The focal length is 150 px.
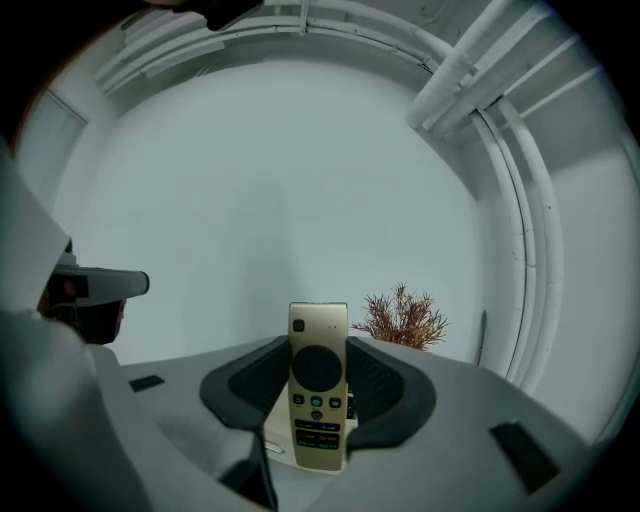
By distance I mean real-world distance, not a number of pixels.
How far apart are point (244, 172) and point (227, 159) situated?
0.409ft

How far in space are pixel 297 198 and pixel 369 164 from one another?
38.0 centimetres

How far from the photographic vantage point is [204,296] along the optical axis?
514 millimetres

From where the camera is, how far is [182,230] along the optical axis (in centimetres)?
51.1

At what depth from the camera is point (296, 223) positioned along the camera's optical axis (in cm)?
57.0

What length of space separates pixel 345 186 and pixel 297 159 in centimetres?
24.2

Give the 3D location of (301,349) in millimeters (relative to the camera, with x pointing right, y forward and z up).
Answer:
(-12, 91, -59)

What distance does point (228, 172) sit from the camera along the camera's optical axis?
547 mm

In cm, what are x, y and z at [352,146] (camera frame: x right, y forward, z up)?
(15.5, 61.2, 54.5)

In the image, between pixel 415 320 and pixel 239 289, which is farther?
pixel 239 289

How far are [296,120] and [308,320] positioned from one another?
89.8cm

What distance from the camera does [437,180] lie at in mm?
659

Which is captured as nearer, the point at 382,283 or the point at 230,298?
the point at 230,298

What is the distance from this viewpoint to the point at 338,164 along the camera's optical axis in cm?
60.0

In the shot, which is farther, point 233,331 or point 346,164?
point 346,164

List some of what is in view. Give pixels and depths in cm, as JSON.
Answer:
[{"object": "gold remote control", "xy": [318, 385], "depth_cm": 8.6}]

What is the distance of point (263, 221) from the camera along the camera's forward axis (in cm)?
55.8

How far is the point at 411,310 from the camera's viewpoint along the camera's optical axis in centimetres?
29.3
